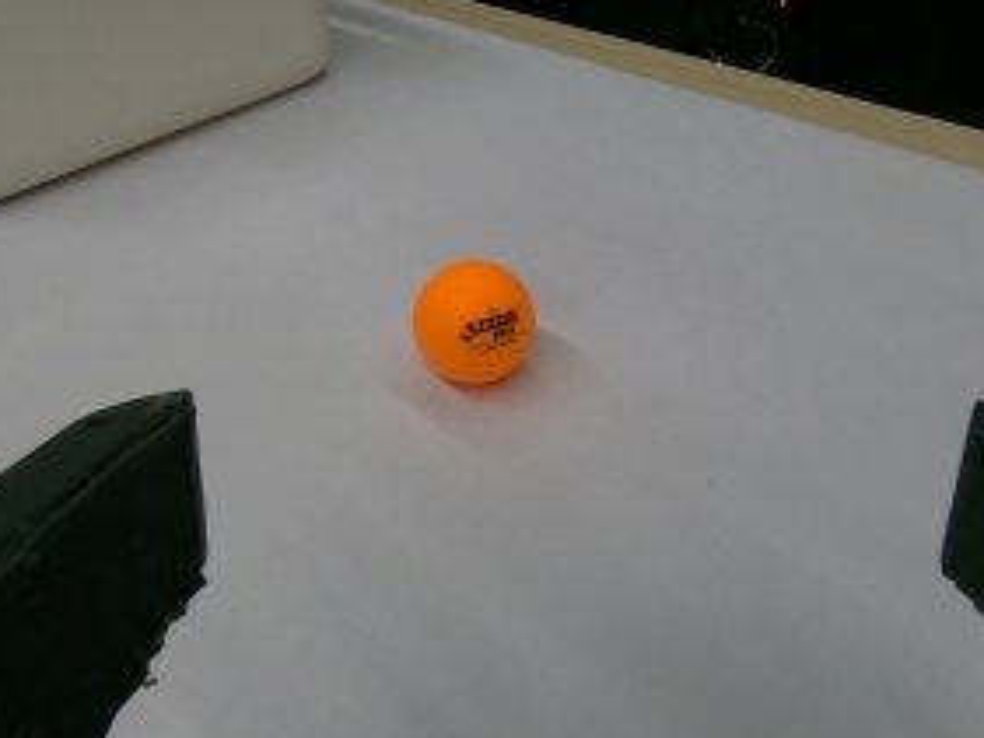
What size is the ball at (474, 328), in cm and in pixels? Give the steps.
Actual size ≈ 3.9 cm
Edge pixels: (474, 260), (474, 386)
Apparent size = 386 - 260 = 126 px
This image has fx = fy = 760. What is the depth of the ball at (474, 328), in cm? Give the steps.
Depth = focal length × actual size / apparent size = 760 × 3.9 / 126 = 23.5 cm
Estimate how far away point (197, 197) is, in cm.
36.0
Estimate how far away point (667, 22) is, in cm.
148.4
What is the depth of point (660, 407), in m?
0.24
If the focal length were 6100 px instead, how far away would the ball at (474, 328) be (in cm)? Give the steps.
Depth = focal length × actual size / apparent size = 6100 × 3.9 / 126 = 188.8 cm
